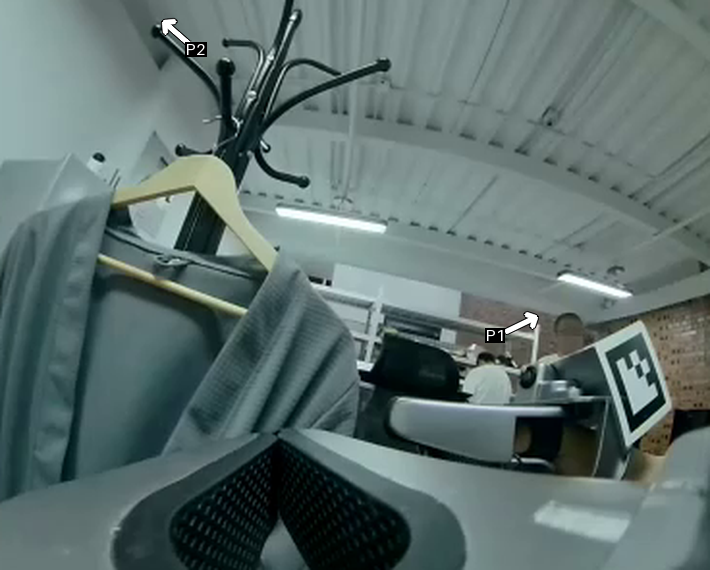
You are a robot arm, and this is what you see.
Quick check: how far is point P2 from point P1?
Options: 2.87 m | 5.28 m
5.28 m
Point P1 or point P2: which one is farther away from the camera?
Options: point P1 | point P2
point P1
